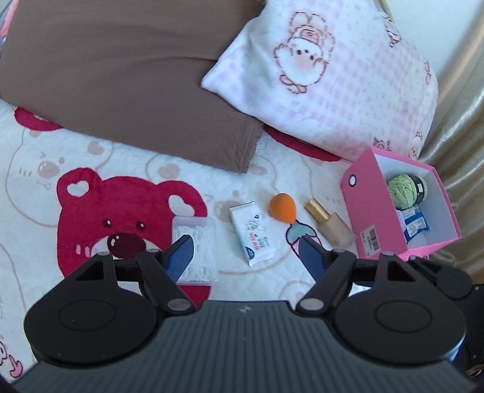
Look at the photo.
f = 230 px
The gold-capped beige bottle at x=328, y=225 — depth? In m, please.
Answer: 0.356 metres
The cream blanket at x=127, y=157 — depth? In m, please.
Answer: 0.326 metres
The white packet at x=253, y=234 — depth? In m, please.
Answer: 0.314 metres
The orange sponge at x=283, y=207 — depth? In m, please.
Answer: 0.340 metres
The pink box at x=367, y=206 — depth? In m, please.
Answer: 0.357 metres
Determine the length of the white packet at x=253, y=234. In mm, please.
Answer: 88 millimetres
